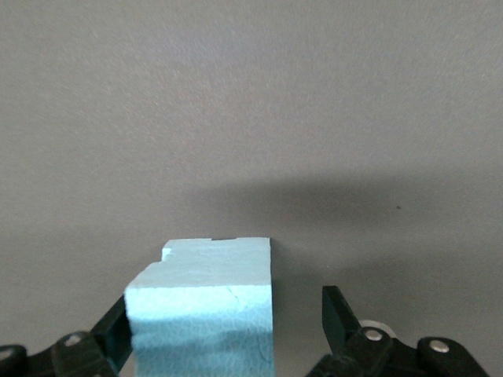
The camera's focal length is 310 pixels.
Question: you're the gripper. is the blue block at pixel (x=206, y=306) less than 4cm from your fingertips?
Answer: no

